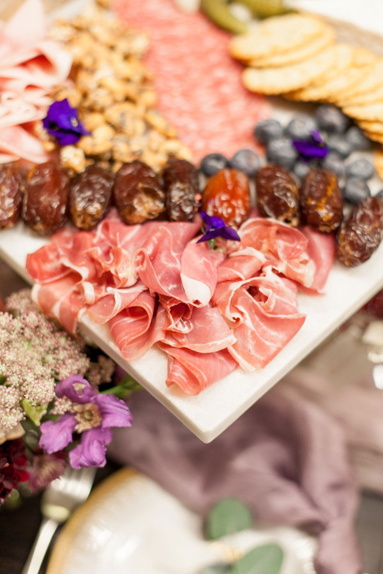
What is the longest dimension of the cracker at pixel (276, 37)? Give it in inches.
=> Around 2.4 inches.
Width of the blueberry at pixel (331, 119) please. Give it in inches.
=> Around 0.6 inches.
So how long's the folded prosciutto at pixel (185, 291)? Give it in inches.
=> Around 5.4 inches.
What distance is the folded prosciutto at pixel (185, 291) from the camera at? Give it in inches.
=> Around 12.2 inches.
